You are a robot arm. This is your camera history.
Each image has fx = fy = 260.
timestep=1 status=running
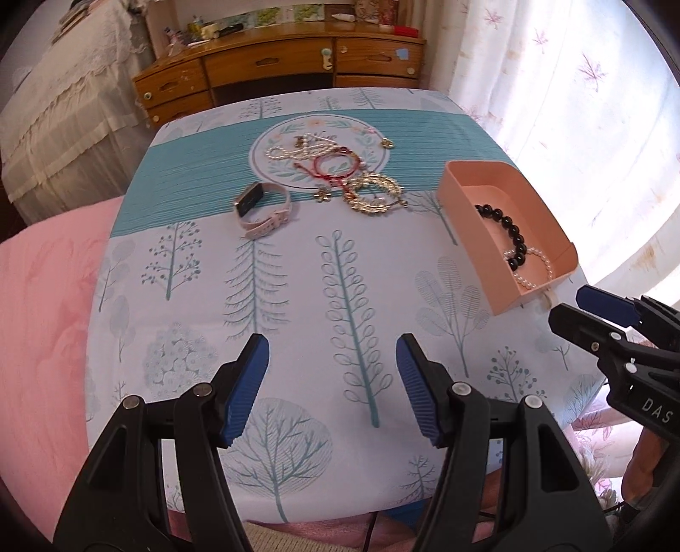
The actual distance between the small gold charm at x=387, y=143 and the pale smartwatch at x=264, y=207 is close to 20.5 centimetres.
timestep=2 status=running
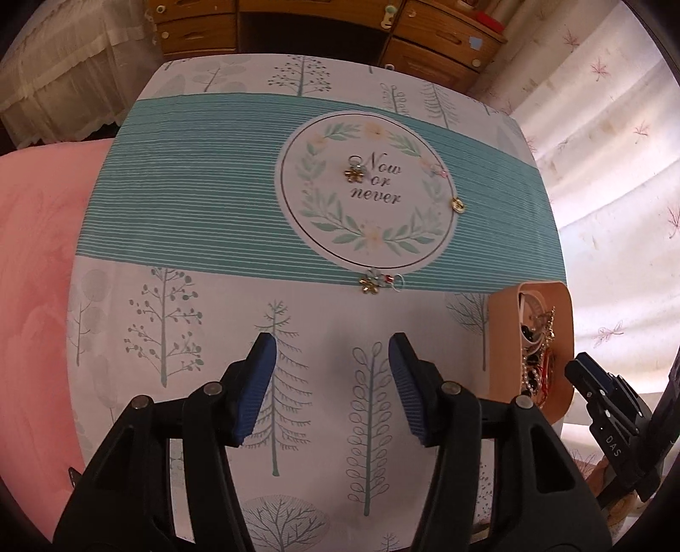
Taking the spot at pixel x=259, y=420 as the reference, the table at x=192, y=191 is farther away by 3.5 centimetres.
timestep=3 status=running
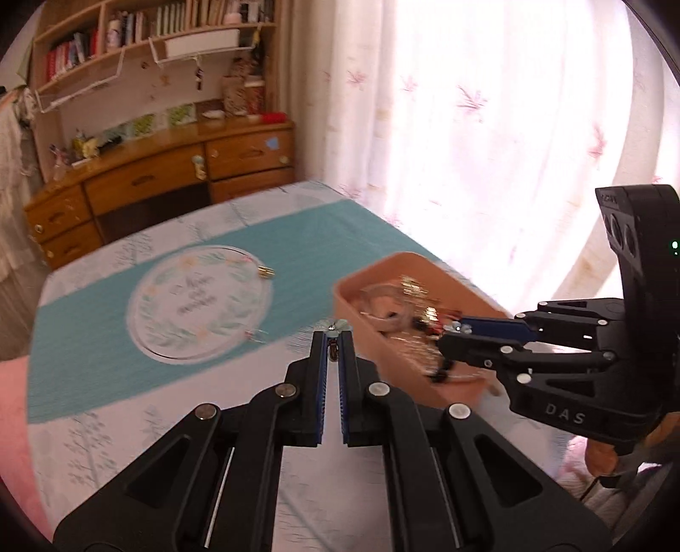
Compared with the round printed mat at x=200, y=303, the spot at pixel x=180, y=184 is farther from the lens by 50.1 centimetres.
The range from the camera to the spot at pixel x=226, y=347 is 24.9 centimetres.
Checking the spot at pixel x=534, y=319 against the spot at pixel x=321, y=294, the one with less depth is the spot at pixel x=534, y=319.
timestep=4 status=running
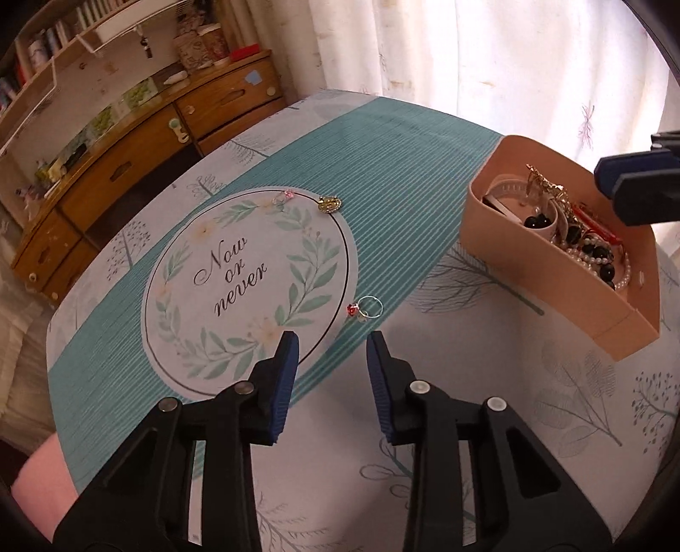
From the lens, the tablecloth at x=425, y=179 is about 21.9 centimetres away.
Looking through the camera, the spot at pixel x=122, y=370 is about 16.3 centimetres away.
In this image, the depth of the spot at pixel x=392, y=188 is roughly 21.9 centimetres.
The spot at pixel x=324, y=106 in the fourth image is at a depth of 35.1 centimetres.
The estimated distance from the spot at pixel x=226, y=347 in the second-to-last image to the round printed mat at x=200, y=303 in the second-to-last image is 7.8 centimetres.
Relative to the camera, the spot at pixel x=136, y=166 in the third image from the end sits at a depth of 21.6 centimetres.
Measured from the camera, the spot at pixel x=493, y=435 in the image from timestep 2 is 6.3 centimetres away.
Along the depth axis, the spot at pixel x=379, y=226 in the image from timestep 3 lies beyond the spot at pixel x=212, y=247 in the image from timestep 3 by 7.0 centimetres.
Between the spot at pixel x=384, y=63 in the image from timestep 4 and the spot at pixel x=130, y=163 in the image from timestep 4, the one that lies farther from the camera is the spot at pixel x=130, y=163 in the image from timestep 4.
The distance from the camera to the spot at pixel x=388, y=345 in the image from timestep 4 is 14.7 centimetres.
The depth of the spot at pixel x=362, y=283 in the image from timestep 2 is 22.9 centimetres.
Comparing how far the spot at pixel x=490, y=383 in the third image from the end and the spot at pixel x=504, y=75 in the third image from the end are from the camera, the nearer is the spot at pixel x=490, y=383 in the third image from the end.
